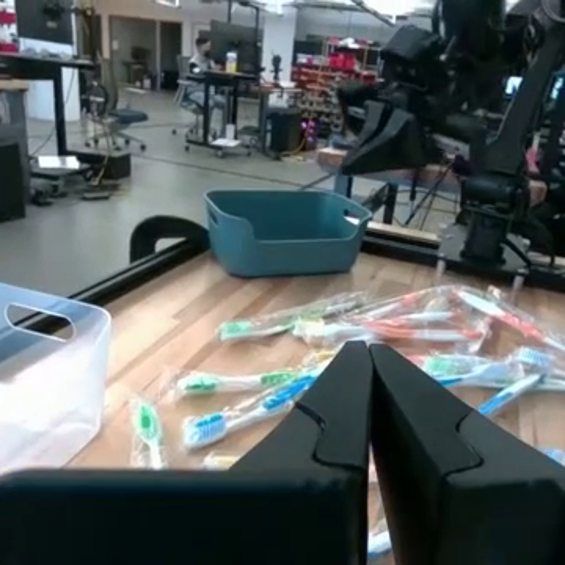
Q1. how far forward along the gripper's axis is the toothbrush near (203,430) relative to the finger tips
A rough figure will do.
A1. 19 cm

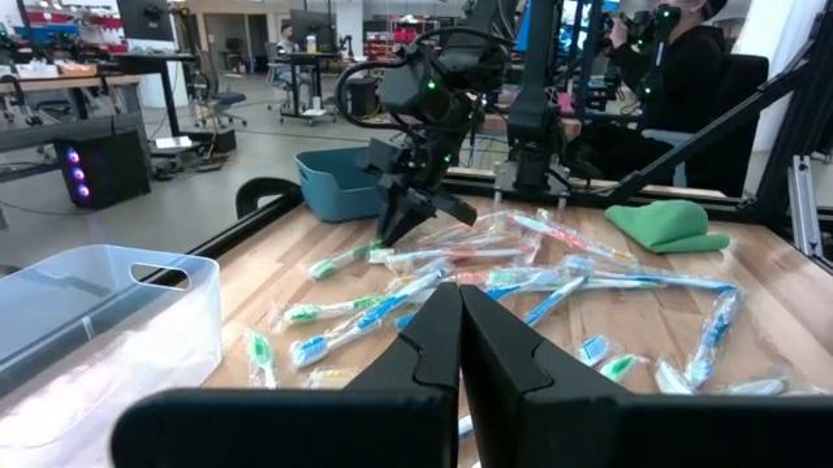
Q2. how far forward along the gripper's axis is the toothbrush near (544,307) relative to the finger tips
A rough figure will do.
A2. 27 cm

